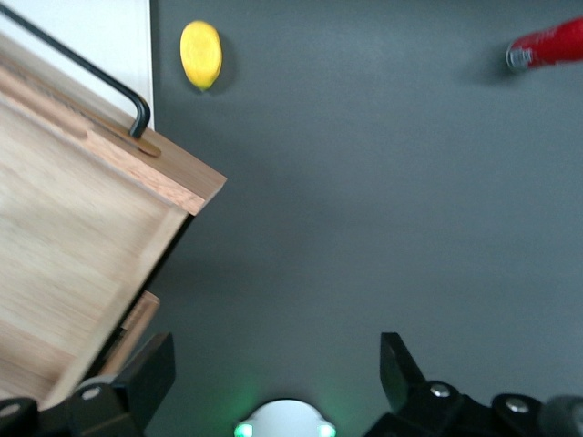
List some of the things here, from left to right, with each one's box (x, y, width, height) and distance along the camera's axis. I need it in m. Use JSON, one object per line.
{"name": "wooden drawer", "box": [0, 37, 225, 371], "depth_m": 0.333}
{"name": "yellow mango", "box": [180, 21, 42, 69], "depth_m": 0.473}
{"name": "red soda can", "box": [506, 17, 77, 54], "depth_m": 0.409}

